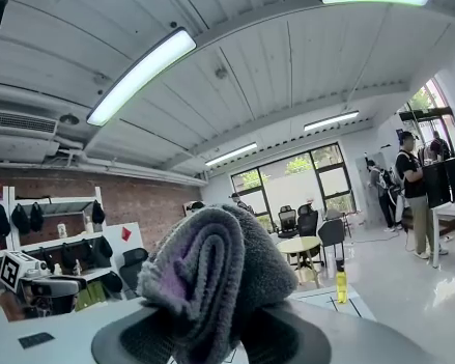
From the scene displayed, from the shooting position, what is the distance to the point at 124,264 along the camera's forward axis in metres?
1.42

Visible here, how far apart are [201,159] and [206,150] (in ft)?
2.95

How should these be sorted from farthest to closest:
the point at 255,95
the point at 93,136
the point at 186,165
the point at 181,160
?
the point at 186,165, the point at 181,160, the point at 255,95, the point at 93,136

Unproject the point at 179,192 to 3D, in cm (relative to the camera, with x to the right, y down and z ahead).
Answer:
(-137.1, 27.7, 441.1)

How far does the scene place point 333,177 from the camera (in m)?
4.46

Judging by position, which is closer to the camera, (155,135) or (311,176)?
(155,135)

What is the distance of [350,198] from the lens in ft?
13.75

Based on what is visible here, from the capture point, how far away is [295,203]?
15.561 feet

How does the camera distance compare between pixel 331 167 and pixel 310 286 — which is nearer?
pixel 310 286

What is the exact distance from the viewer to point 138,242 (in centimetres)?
190.2

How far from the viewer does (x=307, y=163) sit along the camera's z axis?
478.0cm

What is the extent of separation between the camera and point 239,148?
3.40 m

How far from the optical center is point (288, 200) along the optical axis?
15.837 ft

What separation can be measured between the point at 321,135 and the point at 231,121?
3.07m

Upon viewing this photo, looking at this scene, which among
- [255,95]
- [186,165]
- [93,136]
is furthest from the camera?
[186,165]

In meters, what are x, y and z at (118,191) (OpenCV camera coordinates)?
(-2.032, 0.106, 2.559)

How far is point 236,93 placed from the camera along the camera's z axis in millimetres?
2295

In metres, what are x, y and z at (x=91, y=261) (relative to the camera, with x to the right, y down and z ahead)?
(-1.448, 0.783, 1.173)

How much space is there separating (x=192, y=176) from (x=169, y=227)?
2.21 metres

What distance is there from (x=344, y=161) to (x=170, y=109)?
4772 millimetres

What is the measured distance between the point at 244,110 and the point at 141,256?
9.223ft

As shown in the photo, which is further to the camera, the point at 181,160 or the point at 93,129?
the point at 181,160

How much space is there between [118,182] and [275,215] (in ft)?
14.48
